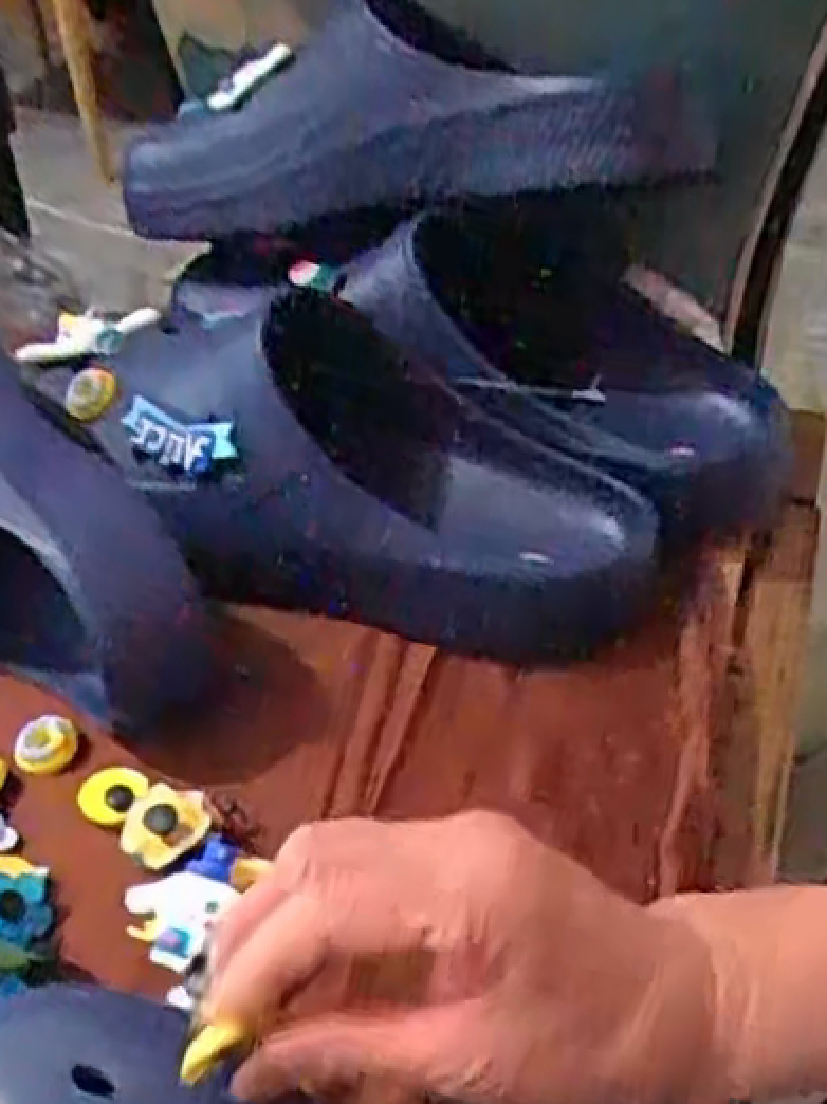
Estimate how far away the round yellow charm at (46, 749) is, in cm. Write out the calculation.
Endpoints: (13, 744), (81, 744)
True size ≈ 2.5 cm
Size in the image = 81 − 13 = 68 px
Focal length ≈ 1380 px
Distance from the camera = focal length × true size ÷ size in the image = 1380 × 2.5 ÷ 68 = 50.7 cm
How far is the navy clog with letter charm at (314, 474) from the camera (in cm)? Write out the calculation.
Endpoints: (120, 340), (594, 652)
True size ≈ 22.8 cm
Size in the image = √((594 − 120)² + (652 − 340)²) = 567 px
Distance from the camera = focal length × true size ÷ size in the image = 1380 × 22.8 ÷ 567 = 55.5 cm
